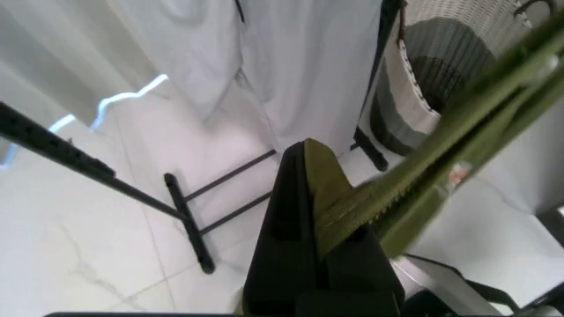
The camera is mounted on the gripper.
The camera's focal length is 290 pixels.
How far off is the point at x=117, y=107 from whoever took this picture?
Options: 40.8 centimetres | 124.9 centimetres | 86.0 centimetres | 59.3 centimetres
124.9 centimetres
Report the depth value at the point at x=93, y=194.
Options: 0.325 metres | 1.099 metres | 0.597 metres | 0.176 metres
1.099 metres
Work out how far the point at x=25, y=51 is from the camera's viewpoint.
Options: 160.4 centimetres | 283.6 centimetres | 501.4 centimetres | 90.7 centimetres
90.7 centimetres
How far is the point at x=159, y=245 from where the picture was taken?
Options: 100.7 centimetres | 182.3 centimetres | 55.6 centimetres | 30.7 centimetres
100.7 centimetres
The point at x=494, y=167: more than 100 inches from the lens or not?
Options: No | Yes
No
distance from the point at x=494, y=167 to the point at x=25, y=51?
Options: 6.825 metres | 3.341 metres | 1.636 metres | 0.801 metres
1.636 metres
